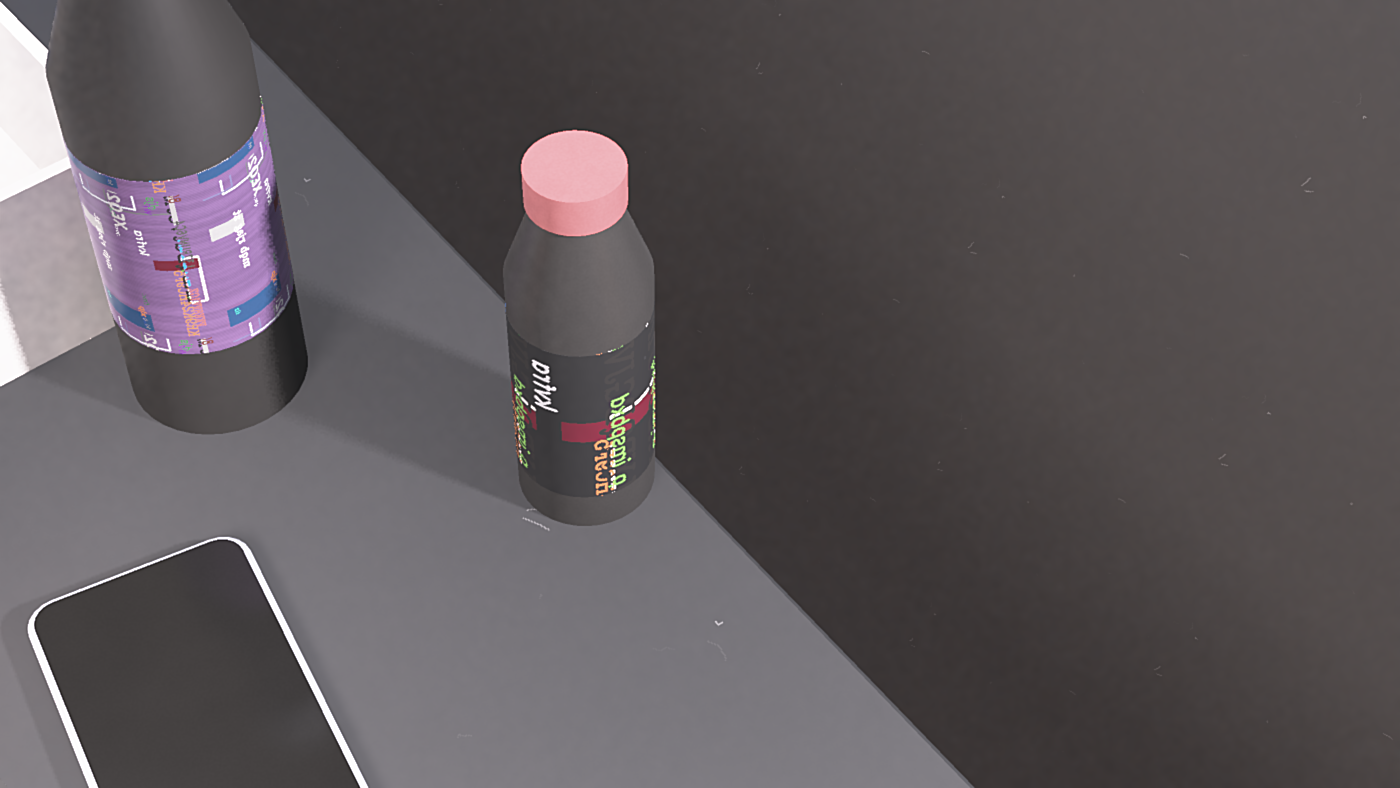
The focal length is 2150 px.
1. Could you tell me the width of the bottle at pixel (581, 334)?
A. 8.7 centimetres
B. 4.4 centimetres
C. 2.2 centimetres
D. 1.1 centimetres
B.
2. Checking: how far is the bottle at pixel (581, 334) from my camera right now?
A. 30.5 centimetres
B. 62.9 centimetres
C. 43.8 centimetres
B.
